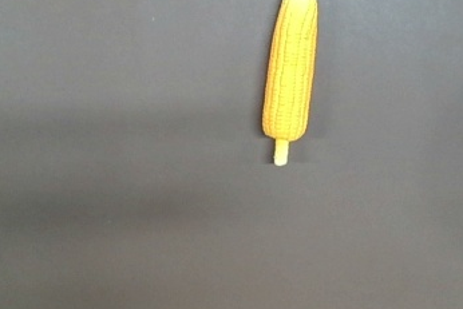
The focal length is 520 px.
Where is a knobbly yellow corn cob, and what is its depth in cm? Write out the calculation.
Location: (284, 107)
Edges: (270, 62), (314, 67)
Size in pixels = √((314 − 270)² + (67 − 62)²) = 44 px
Real size ≈ 4.6 cm
Depth = focal length × real size ÷ size in pixels = 520 × 4.6 ÷ 44 = 54.4 cm
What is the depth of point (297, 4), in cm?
53.4
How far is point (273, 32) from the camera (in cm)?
55.2
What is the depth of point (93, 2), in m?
0.568
